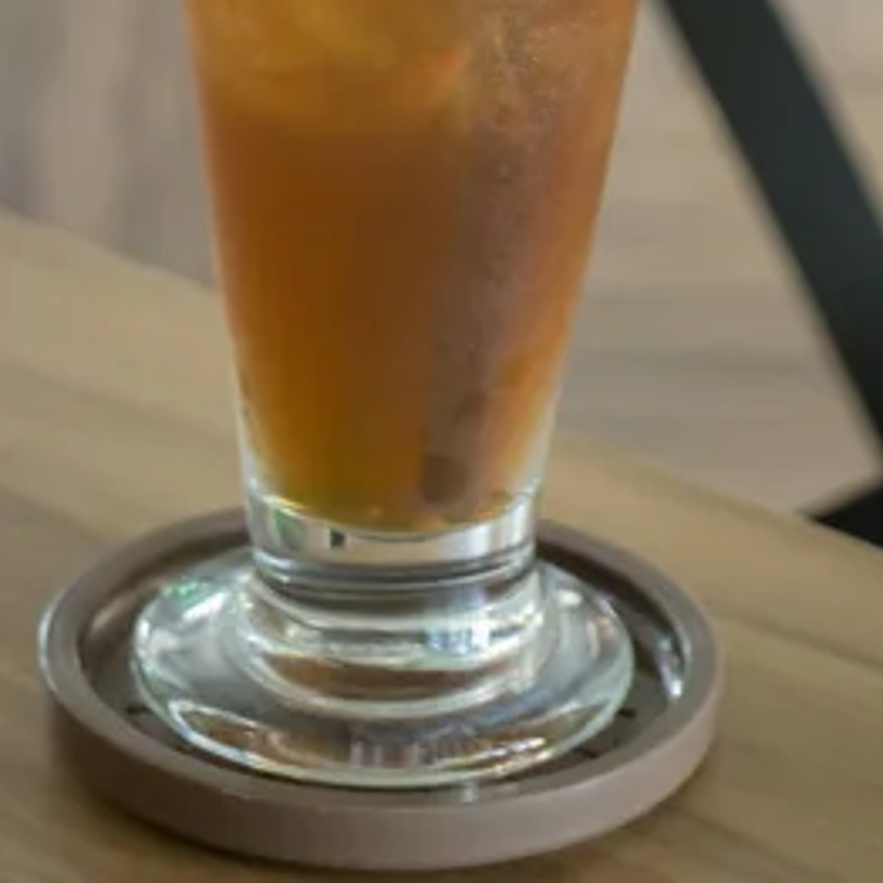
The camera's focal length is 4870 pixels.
Checking: how far is the round coaster at (375, 817) from my camera right now? (Unit: mm) Tell me briefly.
Looks like 657 mm.

Checking: how far is the tall glass from my camera right now? (Unit: mm) Tell me briefly.
Looks like 683 mm.

I need the length of the round coaster at (375, 817). (Unit: mm) Tell me briefly.
close to 90 mm

